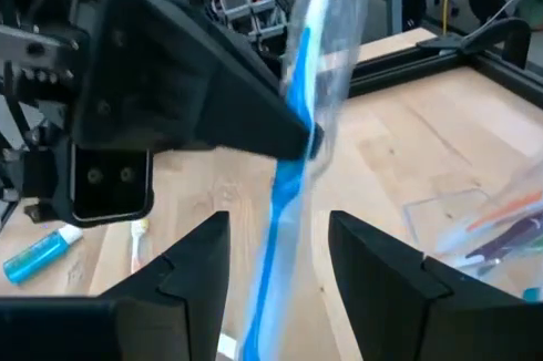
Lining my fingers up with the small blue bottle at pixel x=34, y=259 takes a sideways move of 25.8cm to the left.
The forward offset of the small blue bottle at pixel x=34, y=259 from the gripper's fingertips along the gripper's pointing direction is 25.6cm.
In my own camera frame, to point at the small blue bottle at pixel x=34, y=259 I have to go down.
